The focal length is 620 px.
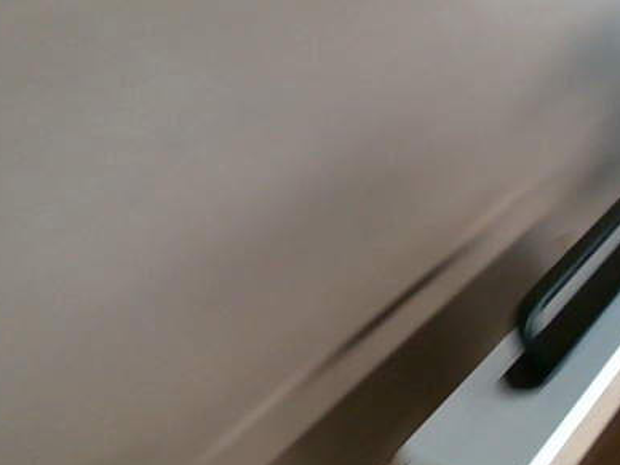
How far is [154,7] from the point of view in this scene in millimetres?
379

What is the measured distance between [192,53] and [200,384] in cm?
20.0

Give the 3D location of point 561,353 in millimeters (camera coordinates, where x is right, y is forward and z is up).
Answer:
(137, 323, -66)

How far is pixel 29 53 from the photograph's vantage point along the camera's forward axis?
0.341 m

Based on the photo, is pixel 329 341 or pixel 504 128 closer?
pixel 329 341

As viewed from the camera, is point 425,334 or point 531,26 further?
point 531,26

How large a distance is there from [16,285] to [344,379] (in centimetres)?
21.7

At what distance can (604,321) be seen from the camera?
0.333 metres

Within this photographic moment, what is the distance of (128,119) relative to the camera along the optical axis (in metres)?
0.365

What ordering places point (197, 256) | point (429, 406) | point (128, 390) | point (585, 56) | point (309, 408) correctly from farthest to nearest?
1. point (585, 56)
2. point (429, 406)
3. point (309, 408)
4. point (197, 256)
5. point (128, 390)

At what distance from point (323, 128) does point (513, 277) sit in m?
0.232

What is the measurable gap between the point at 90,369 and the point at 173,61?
18.3 cm

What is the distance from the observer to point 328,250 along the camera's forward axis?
1.426 feet

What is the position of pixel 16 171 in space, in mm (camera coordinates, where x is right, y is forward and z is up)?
(-148, 333, 30)

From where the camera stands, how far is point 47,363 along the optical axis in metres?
0.334

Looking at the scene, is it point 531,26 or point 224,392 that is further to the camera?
point 531,26

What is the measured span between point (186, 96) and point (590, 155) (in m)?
0.433

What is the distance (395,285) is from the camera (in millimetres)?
466

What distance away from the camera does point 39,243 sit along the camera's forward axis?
13.21 inches

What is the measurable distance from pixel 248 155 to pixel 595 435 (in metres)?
0.296

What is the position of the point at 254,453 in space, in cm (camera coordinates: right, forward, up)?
(-3.5, 39.4, -14.1)

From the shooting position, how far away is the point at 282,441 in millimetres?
405

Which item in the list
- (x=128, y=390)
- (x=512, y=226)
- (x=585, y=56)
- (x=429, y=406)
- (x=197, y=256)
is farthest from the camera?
(x=585, y=56)
